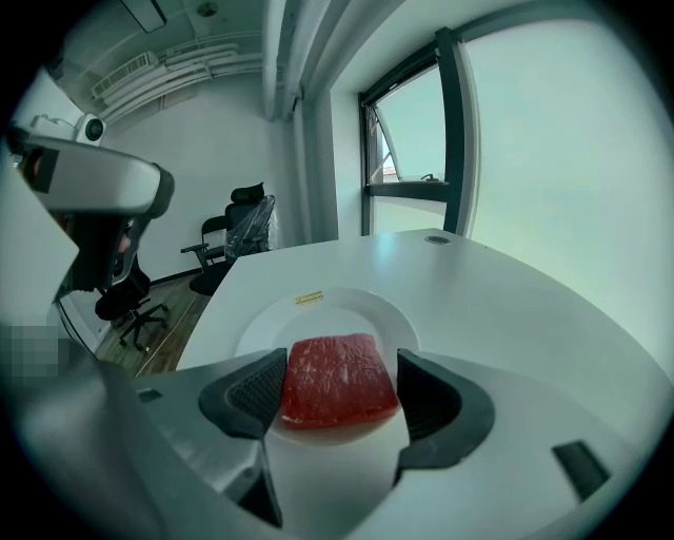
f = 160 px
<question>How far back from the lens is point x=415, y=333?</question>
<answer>0.132 metres</answer>
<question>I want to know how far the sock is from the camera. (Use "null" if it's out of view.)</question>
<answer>null</answer>
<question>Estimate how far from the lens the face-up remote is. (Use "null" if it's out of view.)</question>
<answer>null</answer>
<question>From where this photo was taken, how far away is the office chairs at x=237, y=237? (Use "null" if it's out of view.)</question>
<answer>1.213 metres</answer>
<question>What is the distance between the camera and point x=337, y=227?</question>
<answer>1.491 metres</answer>
